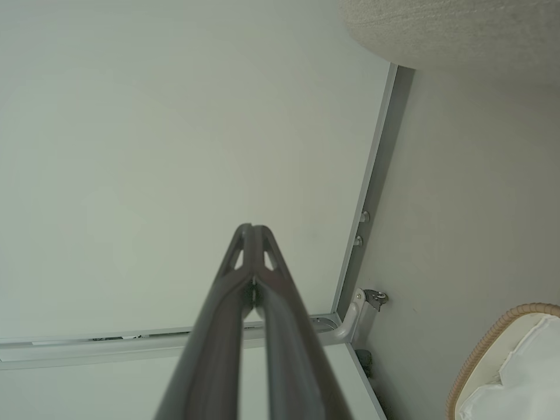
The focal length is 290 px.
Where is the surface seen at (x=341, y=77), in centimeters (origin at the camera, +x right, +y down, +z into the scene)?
(14.2, -31.0, 71.7)

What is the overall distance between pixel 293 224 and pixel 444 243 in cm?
38.8

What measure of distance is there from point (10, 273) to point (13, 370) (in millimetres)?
307

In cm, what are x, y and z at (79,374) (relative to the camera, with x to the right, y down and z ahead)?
(-59.7, 49.2, 75.0)

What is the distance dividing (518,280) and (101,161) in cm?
88.6

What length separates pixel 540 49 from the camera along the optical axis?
190mm

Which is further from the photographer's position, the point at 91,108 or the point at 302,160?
the point at 302,160

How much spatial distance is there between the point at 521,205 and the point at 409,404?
24.76 inches

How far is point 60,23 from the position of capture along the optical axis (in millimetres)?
526

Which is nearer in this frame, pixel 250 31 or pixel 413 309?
pixel 250 31

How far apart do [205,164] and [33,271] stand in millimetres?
593

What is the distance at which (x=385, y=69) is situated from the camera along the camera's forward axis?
727 millimetres

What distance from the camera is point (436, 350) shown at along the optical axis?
0.714 m

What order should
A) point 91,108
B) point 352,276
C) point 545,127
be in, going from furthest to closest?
point 352,276 > point 91,108 > point 545,127

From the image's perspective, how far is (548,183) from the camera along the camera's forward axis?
0.480 meters

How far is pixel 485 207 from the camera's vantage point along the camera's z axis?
59.3 cm

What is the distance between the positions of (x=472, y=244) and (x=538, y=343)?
0.262 meters

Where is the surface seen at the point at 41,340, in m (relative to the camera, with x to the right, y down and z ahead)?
(-0.816, 0.445, 0.848)

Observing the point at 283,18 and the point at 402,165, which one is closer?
the point at 283,18

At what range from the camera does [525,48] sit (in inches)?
7.77

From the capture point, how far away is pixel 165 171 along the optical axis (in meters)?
0.714

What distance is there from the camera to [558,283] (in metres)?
0.460

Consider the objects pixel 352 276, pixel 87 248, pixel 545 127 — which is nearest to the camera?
pixel 545 127
